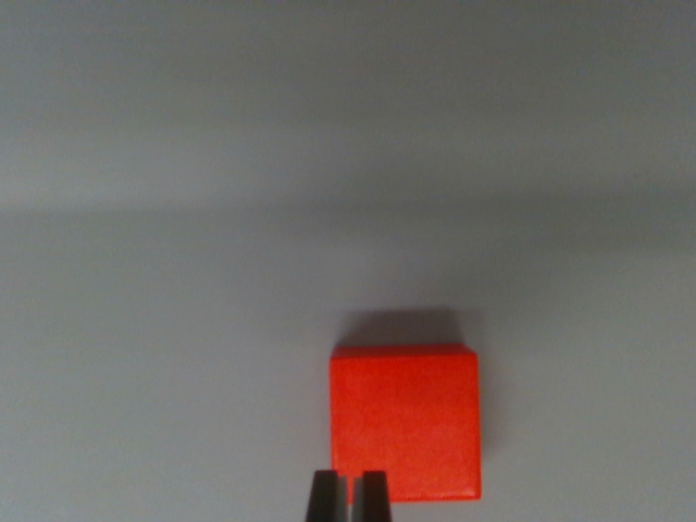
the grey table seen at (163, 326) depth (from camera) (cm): 21.7
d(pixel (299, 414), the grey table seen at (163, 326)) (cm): 5.3
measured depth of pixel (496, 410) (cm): 22.0
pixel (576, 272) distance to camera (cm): 21.9
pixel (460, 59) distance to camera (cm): 21.5
